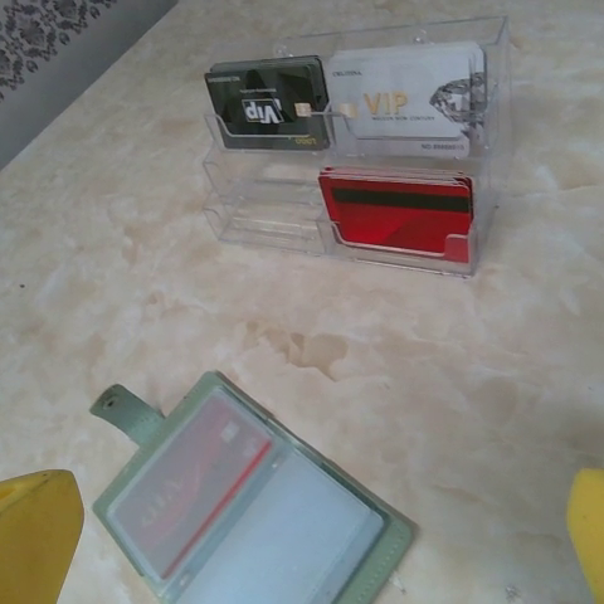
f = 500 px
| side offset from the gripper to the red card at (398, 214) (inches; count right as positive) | +2 |
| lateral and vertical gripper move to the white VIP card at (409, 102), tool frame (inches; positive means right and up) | +2, +2 |
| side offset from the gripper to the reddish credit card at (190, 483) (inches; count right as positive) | -3 |
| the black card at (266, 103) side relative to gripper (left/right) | left |
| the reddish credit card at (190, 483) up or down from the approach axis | down |
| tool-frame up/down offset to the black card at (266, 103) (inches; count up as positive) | +2 |
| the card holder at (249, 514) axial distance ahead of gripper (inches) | 4 |
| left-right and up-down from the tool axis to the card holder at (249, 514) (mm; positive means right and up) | -37, -131 |
